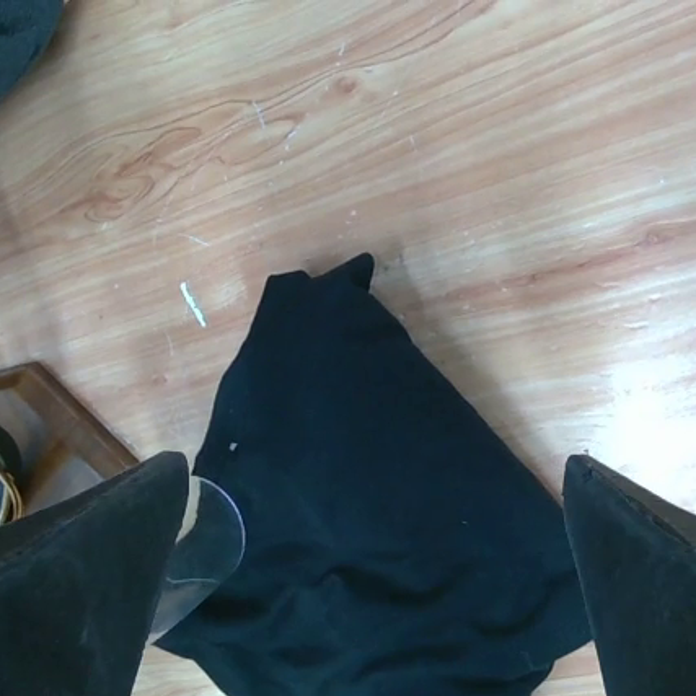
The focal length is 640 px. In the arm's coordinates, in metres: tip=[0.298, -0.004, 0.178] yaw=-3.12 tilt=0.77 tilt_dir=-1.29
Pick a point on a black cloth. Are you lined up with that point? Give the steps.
Black cloth: pixel (392, 620)
Spot straight below the gripper: (463, 390)
Gap right in the picture ≈ -0.029 m
Gap up in the picture ≈ -0.107 m
Picture right, in the arm's axes = (cos(yaw), sin(yaw)) = (cos(-3.12), sin(-3.12)) = (-1.000, -0.022)
Picture up, in the arm's axes = (-sin(yaw), cos(yaw)) = (0.022, -1.000)
Move = gap right * picture right + gap up * picture up = -0.029 * (-1.000, -0.022) + (-0.107) * (0.022, -1.000) = (0.027, 0.108) m
Goal = tip + move = (0.298, -0.004) + (0.027, 0.108) = (0.325, 0.104) m
Distance to move = sqrt(0.027^2 + 0.108^2) = 0.111 m
Lined up (within 0.02 m)? 0.111 >= 0.02, so no
